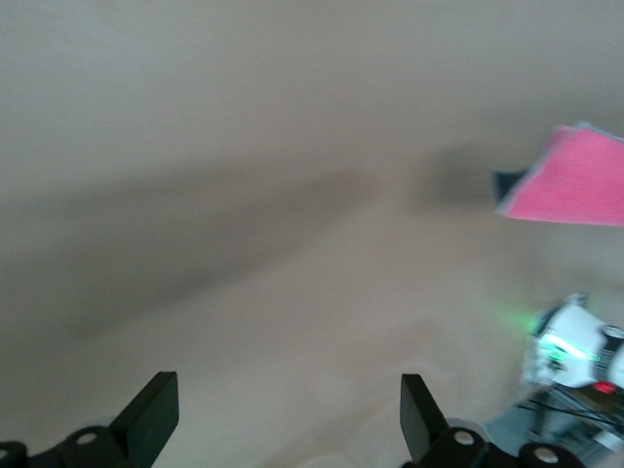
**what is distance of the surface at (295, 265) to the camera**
545 mm.

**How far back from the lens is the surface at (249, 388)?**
577 mm.

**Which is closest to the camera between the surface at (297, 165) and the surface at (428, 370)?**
The surface at (297, 165).

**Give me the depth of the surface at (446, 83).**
559 mm.

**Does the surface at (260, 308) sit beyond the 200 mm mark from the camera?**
Yes.

